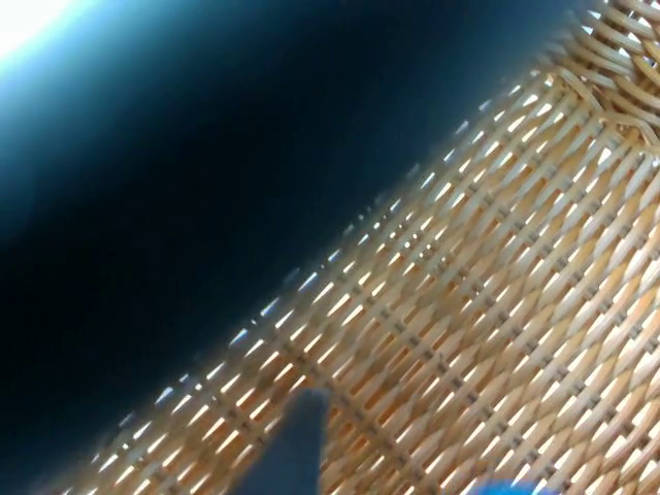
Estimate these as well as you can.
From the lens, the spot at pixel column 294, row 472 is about 8.5 centimetres away.
